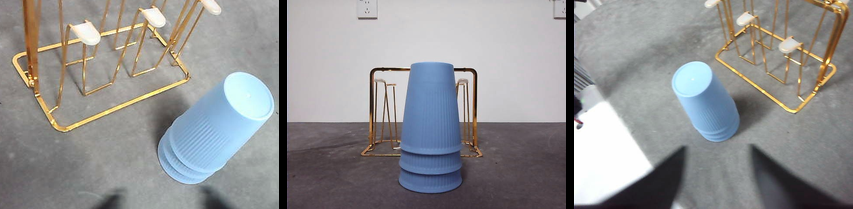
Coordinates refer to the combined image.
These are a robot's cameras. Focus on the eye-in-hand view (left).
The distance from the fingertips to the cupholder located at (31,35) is 26.1 centimeters.
